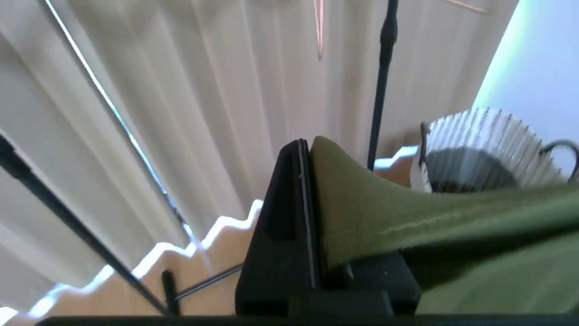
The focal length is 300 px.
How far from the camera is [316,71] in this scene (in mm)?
870

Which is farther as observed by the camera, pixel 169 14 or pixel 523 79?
pixel 523 79

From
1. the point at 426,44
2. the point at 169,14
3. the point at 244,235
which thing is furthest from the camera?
the point at 244,235

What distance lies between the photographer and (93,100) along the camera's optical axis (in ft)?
2.24

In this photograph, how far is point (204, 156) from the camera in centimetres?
92.9

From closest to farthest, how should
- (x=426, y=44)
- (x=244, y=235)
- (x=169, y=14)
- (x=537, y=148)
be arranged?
(x=169, y=14) < (x=537, y=148) < (x=426, y=44) < (x=244, y=235)

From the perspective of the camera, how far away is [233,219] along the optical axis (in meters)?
1.18

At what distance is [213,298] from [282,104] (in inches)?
28.12

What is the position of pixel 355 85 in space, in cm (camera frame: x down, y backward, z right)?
(-24.8, -95.7, 23.3)

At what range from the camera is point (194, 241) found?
116.1 cm

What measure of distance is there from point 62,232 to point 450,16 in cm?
143.2

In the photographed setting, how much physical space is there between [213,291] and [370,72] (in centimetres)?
92.3

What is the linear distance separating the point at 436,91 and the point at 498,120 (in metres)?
0.29

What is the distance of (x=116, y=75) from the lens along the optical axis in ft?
2.20

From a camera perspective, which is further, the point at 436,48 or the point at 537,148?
the point at 436,48

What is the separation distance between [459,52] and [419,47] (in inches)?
8.49

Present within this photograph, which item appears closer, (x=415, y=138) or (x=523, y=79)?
(x=523, y=79)

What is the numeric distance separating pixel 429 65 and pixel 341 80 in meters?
0.37

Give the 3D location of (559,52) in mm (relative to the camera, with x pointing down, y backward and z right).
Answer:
(-363, -968, 917)

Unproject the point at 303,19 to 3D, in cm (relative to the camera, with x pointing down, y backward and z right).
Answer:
(-36.8, -76.1, 5.0)

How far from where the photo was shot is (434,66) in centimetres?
106.1

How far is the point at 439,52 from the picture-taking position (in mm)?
1029

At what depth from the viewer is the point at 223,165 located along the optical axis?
96.5 cm
